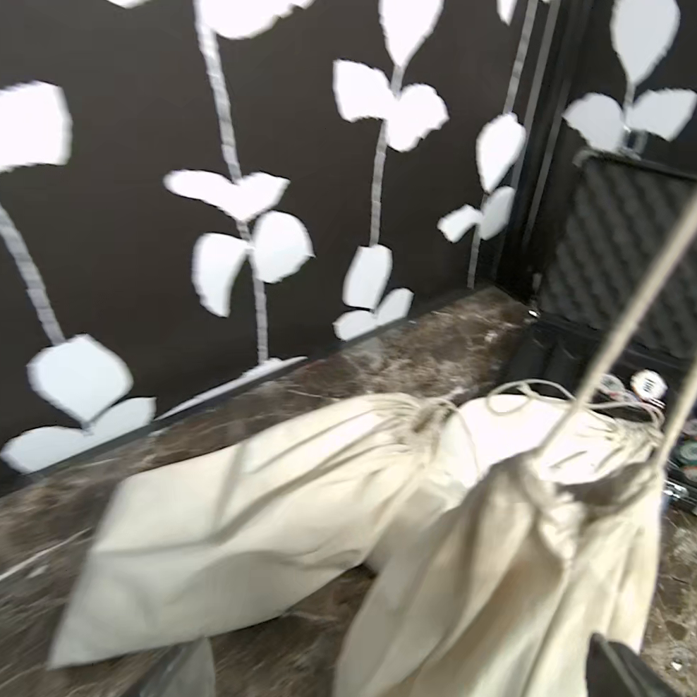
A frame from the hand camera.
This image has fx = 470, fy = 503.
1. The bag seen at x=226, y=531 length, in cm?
27.1 cm
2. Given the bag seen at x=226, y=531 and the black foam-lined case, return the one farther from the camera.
the black foam-lined case
